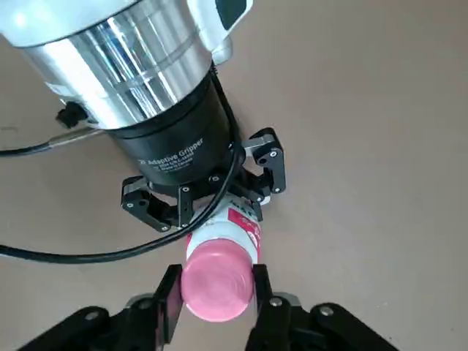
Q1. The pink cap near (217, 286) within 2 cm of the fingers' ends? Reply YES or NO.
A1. YES

